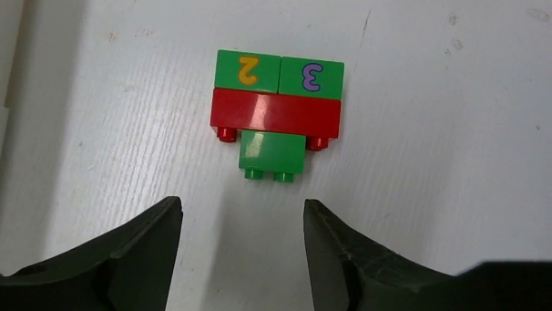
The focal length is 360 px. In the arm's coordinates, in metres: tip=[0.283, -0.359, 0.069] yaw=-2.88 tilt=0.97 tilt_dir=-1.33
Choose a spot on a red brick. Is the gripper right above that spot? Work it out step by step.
Red brick: at (278, 112)
Spot straight below the gripper: (242, 203)
Error right in the image: about 0.018 m
Error up in the image: about 0.046 m
Image right, in the arm's axes = (cos(yaw), sin(yaw)) = (cos(-2.88), sin(-2.88)) = (-0.966, -0.259)
Image up, in the arm's axes = (-sin(yaw), cos(yaw)) = (0.259, -0.966)
Move = error right * image right + error up * image up = 0.018 * (-0.966, -0.259) + 0.046 * (0.259, -0.966) = (-0.005, -0.049) m
Goal = tip + move = (0.283, -0.359) + (-0.005, -0.049) = (0.278, -0.408) m
Distance to move = sqrt((-0.005)^2 + (-0.049)^2) = 0.049 m
Lined up (within 0.02 m)? 0.049 >= 0.02, so no
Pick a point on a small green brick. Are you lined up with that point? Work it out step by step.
Small green brick: at (270, 152)
Spot straight below the gripper: (242, 203)
Error right in the image: about 0.014 m
Error up in the image: about 0.026 m
Image right, in the arm's axes = (cos(yaw), sin(yaw)) = (cos(-2.88), sin(-2.88)) = (-0.966, -0.259)
Image up, in the arm's axes = (-sin(yaw), cos(yaw)) = (0.259, -0.966)
Move = error right * image right + error up * image up = 0.014 * (-0.966, -0.259) + 0.026 * (0.259, -0.966) = (-0.007, -0.029) m
Goal = tip + move = (0.283, -0.359) + (-0.007, -0.029) = (0.276, -0.388) m
Distance to move = sqrt((-0.007)^2 + (-0.029)^2) = 0.030 m
Lined up (within 0.02 m)? 0.030 >= 0.02, so no
